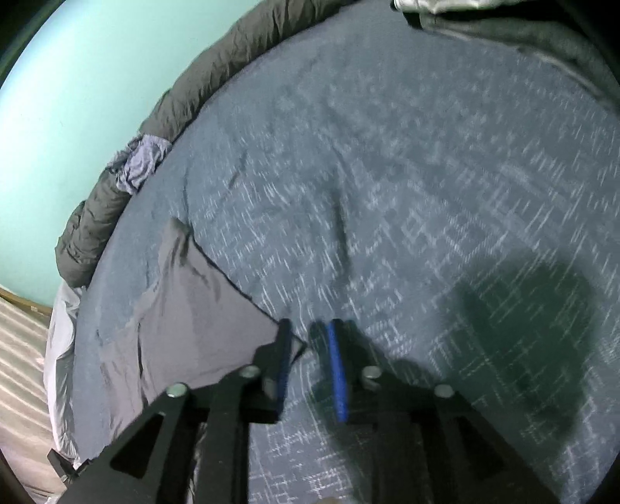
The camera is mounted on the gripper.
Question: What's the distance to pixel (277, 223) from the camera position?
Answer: I'd estimate 199 mm.

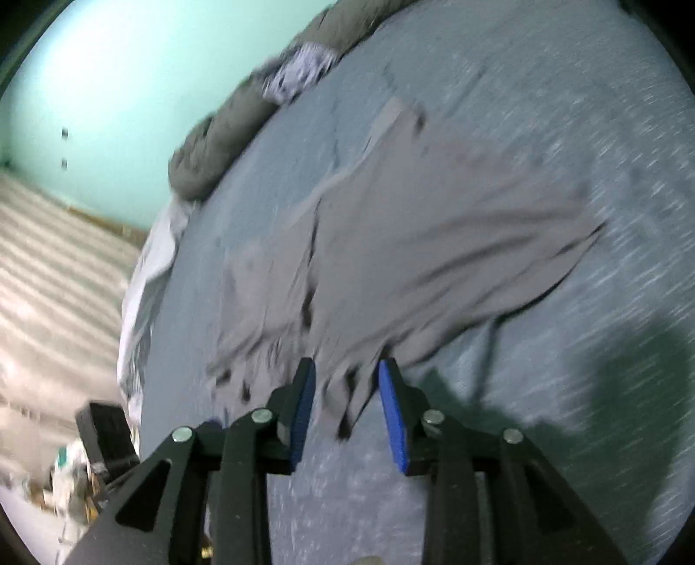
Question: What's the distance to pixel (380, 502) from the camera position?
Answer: I'd estimate 149 mm.

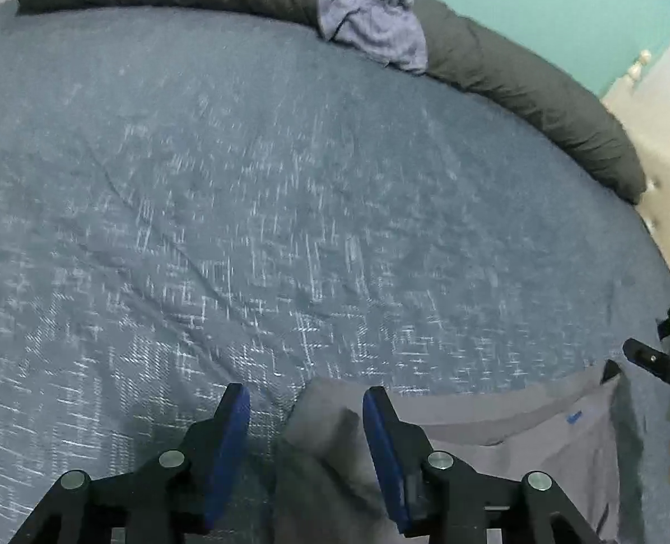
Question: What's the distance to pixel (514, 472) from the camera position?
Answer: I'd estimate 173 mm.

